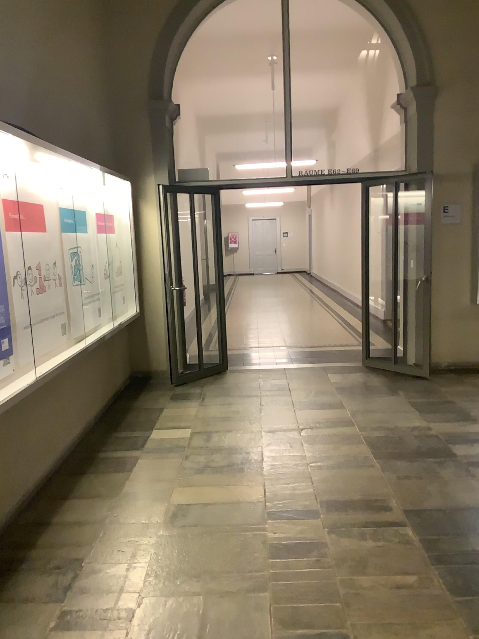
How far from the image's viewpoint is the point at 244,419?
4.50m

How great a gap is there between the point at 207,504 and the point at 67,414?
140 centimetres

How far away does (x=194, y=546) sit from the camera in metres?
2.69

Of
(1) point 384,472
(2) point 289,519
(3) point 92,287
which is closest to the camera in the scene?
(2) point 289,519

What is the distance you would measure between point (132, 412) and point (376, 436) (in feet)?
7.20

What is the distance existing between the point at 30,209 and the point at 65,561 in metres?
2.05

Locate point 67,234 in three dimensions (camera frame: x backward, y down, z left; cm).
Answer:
(-394, -58, 128)

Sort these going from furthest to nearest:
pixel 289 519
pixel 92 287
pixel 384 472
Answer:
pixel 92 287 → pixel 384 472 → pixel 289 519

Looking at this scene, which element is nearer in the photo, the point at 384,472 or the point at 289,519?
the point at 289,519

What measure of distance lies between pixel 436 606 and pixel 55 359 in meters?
2.65

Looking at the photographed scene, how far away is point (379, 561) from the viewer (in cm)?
249

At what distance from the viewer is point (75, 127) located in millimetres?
4277

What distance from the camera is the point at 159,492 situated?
3.28 m

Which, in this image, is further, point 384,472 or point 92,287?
point 92,287

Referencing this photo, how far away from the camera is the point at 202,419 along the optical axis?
14.9ft

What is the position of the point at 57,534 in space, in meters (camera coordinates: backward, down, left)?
(-2.84, 1.20, 0.98)

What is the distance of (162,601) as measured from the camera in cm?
229

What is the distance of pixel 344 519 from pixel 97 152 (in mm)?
3759

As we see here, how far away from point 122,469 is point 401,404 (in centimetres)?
249

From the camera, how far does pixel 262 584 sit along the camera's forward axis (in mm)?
2377

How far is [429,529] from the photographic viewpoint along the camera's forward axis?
2729 millimetres

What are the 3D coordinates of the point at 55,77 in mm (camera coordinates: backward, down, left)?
(-3939, -1760, 1375)
